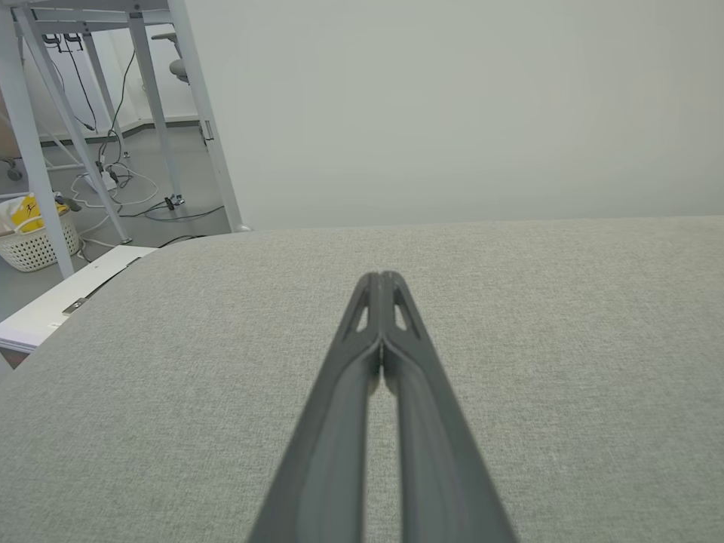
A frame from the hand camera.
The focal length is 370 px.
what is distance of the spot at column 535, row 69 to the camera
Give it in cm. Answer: 55
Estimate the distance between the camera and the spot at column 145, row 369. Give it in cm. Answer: 29
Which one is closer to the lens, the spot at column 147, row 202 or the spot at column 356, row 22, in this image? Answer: spot at column 356, row 22
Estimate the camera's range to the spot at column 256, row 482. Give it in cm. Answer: 22
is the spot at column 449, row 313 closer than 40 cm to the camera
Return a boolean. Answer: true
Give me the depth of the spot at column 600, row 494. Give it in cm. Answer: 19
